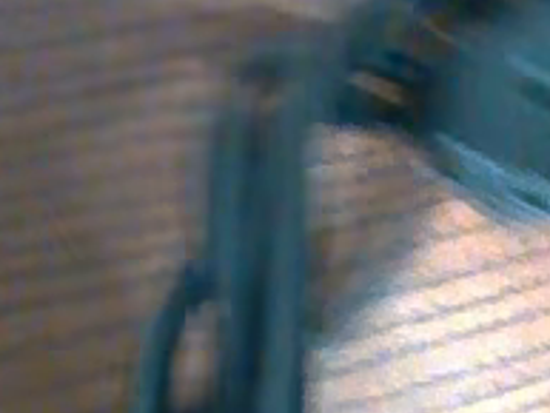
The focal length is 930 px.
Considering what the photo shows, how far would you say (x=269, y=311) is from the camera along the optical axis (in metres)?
0.13

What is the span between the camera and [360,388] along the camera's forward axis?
13.6cm

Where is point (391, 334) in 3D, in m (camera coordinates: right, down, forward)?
(0.017, 0.019, 0.139)

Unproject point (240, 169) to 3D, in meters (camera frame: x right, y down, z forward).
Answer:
(-0.005, -0.005, 0.133)

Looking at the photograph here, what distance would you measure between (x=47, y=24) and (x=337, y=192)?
0.05m

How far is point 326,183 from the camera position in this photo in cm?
13.9

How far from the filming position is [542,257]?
0.489 ft

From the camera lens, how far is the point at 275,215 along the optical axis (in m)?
0.13

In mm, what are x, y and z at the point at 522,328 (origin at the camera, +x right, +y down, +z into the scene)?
(39, 20, 146)

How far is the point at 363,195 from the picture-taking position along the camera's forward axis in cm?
14.0

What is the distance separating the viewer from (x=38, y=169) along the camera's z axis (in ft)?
0.41

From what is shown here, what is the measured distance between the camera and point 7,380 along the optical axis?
0.12m

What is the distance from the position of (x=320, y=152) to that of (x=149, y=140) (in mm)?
25

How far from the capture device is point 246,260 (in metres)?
0.13
